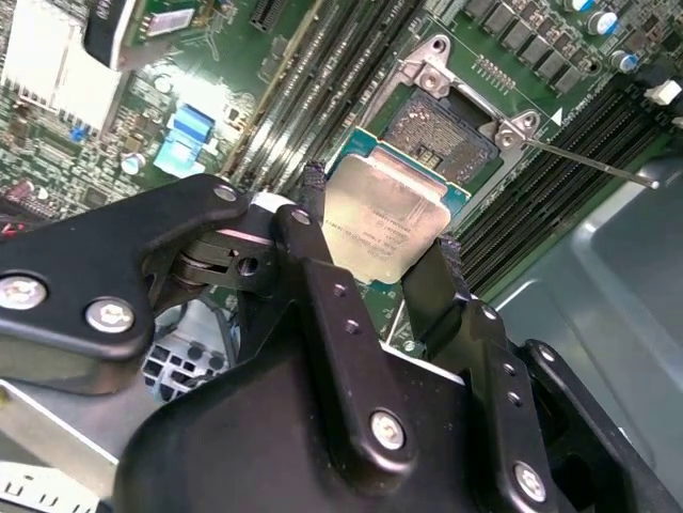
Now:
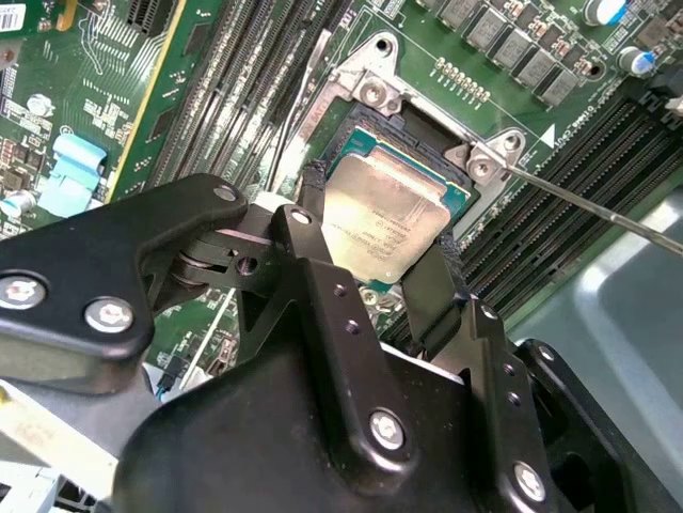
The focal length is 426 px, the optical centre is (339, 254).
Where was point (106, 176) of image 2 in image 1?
[207, 143]
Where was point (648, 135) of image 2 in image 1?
[630, 117]
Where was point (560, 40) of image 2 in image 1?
[569, 44]
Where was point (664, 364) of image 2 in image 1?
[639, 284]
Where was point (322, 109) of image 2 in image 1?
[388, 92]
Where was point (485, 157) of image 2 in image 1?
[509, 131]
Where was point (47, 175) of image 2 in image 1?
[161, 140]
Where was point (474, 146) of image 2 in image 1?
[502, 123]
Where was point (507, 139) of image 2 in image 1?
[526, 118]
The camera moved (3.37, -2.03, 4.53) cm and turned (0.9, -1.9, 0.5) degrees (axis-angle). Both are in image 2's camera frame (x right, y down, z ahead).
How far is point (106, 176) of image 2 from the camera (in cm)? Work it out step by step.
In image 1: (207, 143)
Lens distortion: small
Without the rotation = (207, 143) rotated by (-0.9, 1.9, -0.5) degrees = (222, 152)
Parallax in x = 222 - 106 = 116 px
Pixels from centre = 222 - 339 = -117 px
Depth = (focal length · move right - pixels from centre · move ahead) / parallax = (426 · 3.37 - (-117) · 4.53) / 116 = (1435.62 - (-530.01)) / 116 = 1965.63 / 116 = 16.9 cm
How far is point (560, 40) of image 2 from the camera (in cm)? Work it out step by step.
In image 1: (569, 44)
Lens distortion: small
Without the rotation = (569, 44) rotated by (-0.9, 1.9, -0.5) degrees = (584, 46)
Parallax in x = 584 - 560 = 24 px
Pixels from centre = 584 - 339 = 245 px
Depth = (focal length · move right - pixels from centre · move ahead) / parallax = (426 · 3.37 - 245 · 4.53) / 24 = (1435.62 - 1109.85) / 24 = 325.77 / 24 = 13.6 cm
